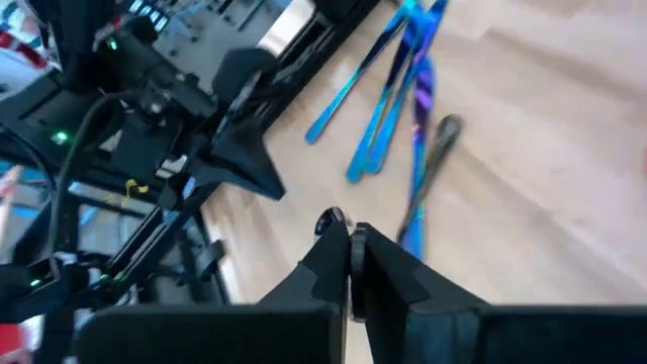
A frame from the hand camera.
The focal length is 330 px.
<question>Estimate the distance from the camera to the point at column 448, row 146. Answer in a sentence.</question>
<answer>From the lens, the point at column 448, row 146 is about 12.0 in away.</answer>
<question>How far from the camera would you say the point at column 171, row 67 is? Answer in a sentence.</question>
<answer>The range from the camera to the point at column 171, row 67 is 11.3 in.</answer>
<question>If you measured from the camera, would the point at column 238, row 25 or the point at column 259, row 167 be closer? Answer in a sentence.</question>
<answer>Out of the point at column 238, row 25 and the point at column 259, row 167, closest to the camera is the point at column 259, row 167.</answer>
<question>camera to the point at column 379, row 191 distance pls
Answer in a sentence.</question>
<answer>The point at column 379, row 191 sits 13.1 in from the camera.</answer>
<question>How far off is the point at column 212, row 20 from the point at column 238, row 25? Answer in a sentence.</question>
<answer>The distance separating the point at column 238, row 25 and the point at column 212, row 20 is roughly 21.0 in.</answer>
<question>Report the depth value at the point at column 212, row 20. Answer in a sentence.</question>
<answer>From the viewpoint of this photo, the point at column 212, row 20 is 126.2 in away.</answer>
